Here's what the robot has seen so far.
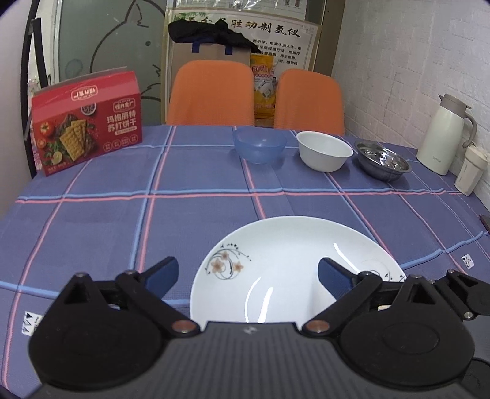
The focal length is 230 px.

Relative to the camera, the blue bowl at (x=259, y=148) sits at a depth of 38 centimetres.
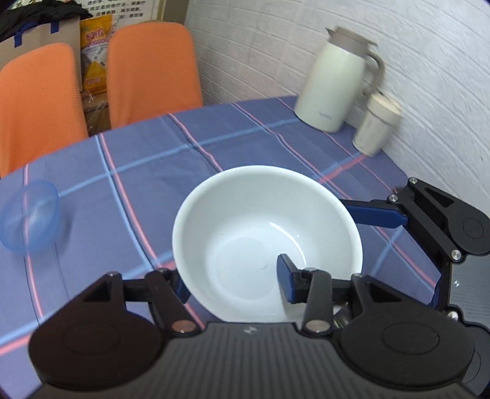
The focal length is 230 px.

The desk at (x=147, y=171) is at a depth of 30 centimetres.
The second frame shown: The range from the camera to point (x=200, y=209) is 14 centimetres.
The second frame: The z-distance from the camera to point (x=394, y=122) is 42 centimetres.
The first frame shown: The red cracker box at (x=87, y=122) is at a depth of 32 centimetres.
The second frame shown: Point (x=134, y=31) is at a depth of 55 centimetres.
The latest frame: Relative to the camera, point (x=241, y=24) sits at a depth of 70 centimetres.
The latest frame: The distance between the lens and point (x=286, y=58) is 64 centimetres.
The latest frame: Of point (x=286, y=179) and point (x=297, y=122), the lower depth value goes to point (x=286, y=179).
